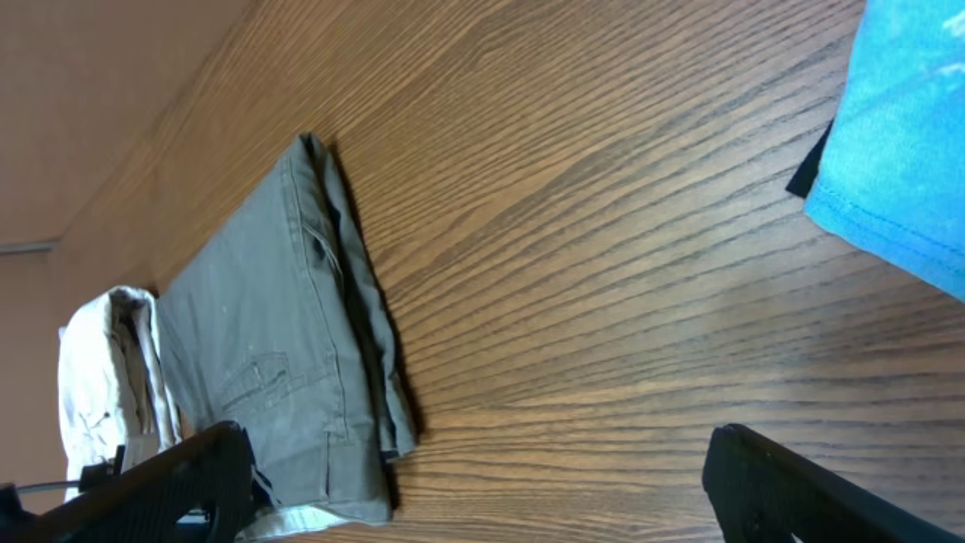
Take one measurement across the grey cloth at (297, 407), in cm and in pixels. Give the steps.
Actual size ≈ 26.6 cm
Opposite edges: (232, 217), (334, 513)
Size in pixels = √((334 − 232)² + (513 − 217)²) = 313 px
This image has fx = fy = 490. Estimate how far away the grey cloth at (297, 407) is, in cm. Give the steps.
Distance = focal length × actual size ÷ size in pixels = 490 × 26.6 ÷ 313 = 41.6 cm
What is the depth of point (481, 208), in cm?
29.6
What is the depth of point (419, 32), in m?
0.315
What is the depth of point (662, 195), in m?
0.234
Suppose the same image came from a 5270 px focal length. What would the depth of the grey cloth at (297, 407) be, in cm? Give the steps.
Distance = focal length × actual size ÷ size in pixels = 5270 × 26.6 ÷ 313 = 447.9 cm
